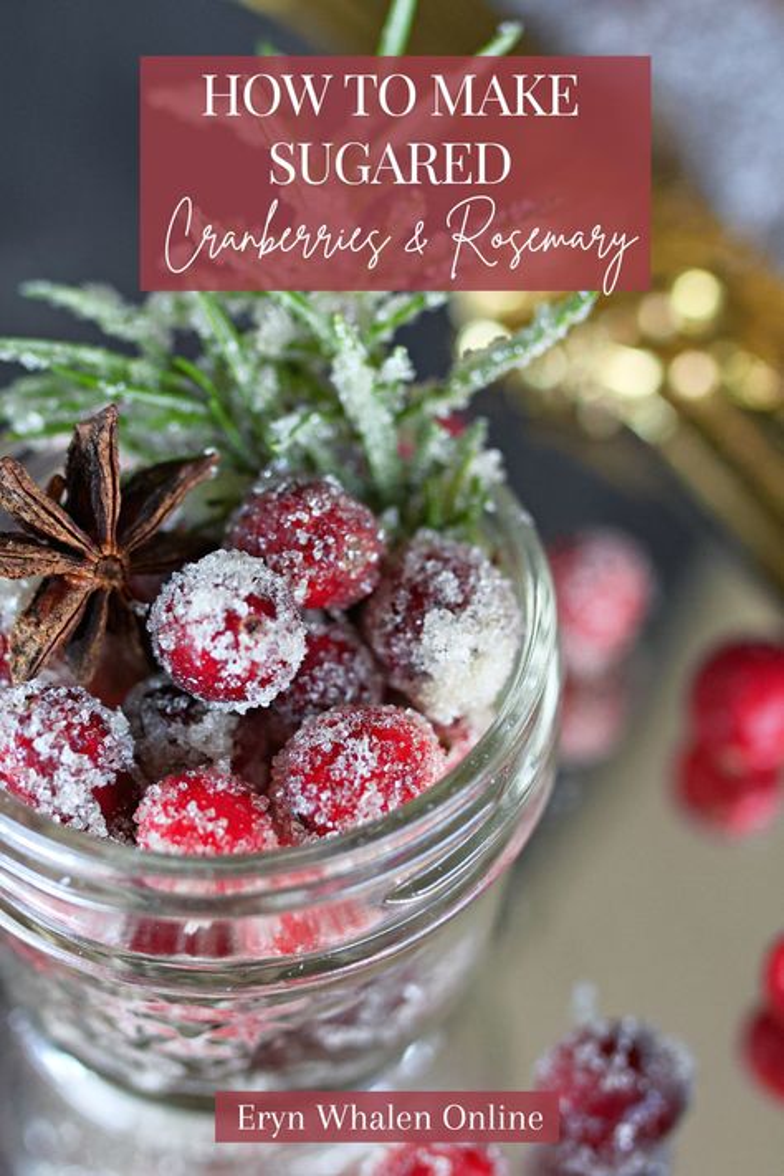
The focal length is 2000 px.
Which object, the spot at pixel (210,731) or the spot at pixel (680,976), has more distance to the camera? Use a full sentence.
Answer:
Of the spot at pixel (210,731) and the spot at pixel (680,976), the more distant from the viewpoint is the spot at pixel (680,976).
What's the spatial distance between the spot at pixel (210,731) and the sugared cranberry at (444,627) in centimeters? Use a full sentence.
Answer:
The distance separating the spot at pixel (210,731) and the sugared cranberry at (444,627) is roughly 2.8cm.
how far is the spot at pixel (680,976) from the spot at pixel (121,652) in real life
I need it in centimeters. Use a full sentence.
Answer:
The vector from the spot at pixel (121,652) to the spot at pixel (680,976) has a length of 11.1cm.
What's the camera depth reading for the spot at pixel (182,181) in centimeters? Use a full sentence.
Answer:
Measured from the camera, the spot at pixel (182,181) is 25.6cm away.
